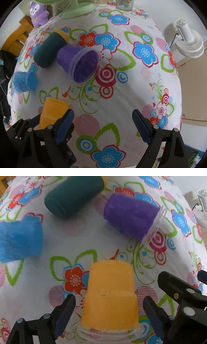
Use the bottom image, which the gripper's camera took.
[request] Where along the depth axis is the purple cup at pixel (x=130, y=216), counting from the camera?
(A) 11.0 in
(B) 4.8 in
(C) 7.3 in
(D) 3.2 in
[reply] (B)
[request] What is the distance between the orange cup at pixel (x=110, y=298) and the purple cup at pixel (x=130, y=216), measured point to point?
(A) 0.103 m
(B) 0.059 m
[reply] (A)
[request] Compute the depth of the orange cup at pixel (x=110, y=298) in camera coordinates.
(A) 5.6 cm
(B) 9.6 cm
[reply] (B)
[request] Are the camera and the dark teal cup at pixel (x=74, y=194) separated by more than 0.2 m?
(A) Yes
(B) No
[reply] (B)
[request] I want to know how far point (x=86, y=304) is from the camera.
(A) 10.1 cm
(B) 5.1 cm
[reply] (A)
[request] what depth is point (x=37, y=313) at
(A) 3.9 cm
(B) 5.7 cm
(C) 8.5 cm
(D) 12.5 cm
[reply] (D)
